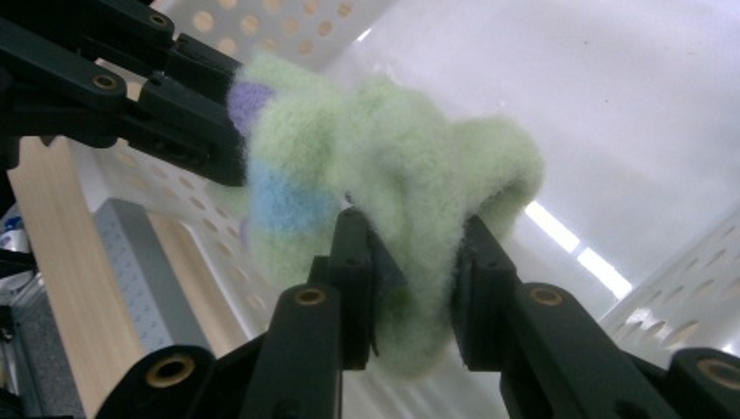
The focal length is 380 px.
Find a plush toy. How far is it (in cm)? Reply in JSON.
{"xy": [363, 144], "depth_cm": 8.6}
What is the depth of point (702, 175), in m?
0.141
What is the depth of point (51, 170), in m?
0.289
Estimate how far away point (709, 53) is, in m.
0.152
